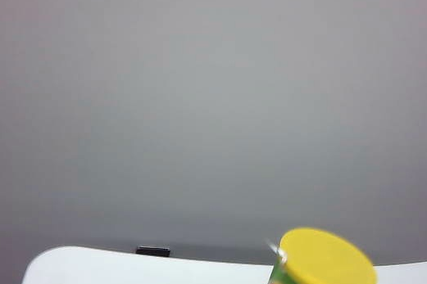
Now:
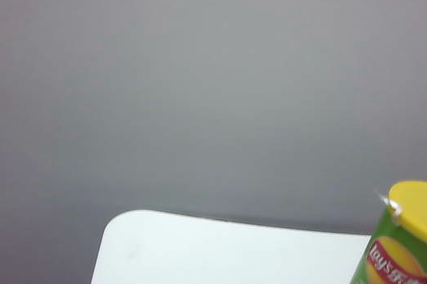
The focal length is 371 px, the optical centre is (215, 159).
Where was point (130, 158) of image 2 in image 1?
[66, 187]
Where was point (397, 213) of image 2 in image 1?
[283, 261]
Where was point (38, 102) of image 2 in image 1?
out of view
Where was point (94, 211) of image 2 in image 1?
[26, 241]
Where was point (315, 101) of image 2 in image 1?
[249, 134]
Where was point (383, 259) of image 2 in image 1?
out of view
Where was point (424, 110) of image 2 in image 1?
[348, 144]
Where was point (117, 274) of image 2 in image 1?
out of view
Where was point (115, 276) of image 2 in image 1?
out of view
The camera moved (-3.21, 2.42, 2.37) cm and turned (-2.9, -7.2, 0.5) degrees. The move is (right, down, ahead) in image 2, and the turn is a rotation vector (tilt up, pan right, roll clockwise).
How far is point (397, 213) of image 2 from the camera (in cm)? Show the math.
Same point in image 1: (283, 261)
Lens distortion: small
Corrected for the turn = (283, 261) rotated by (2.9, 7.2, -0.5) degrees = (332, 243)
Disparity in x = 332 − 397 = -65 px
Pixels from centre = 332 − 215 = 117 px
Depth = (focal length × move right − pixels from centre × move ahead) / disparity = (371 × (-3.21) − 117 × 2.37) / (-65) = (-1190.91 − 277.29) / (-65) = -1468.2 / (-65) = 22.6 cm
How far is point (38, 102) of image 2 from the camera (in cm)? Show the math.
Same point in image 1: out of view, so can't triangulate
Estimated depth ≈ 77.8 cm
